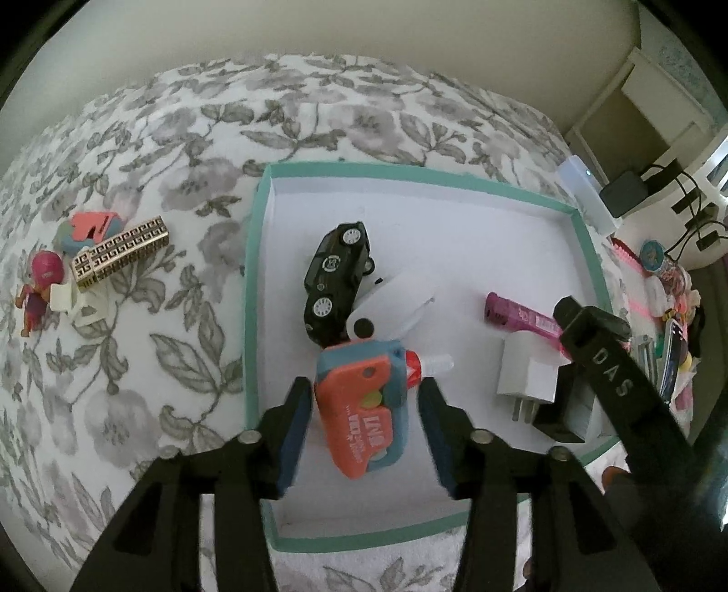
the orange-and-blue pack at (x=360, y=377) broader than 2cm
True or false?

True.

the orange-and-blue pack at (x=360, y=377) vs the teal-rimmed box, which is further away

The teal-rimmed box.

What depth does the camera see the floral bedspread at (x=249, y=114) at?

21.2cm.

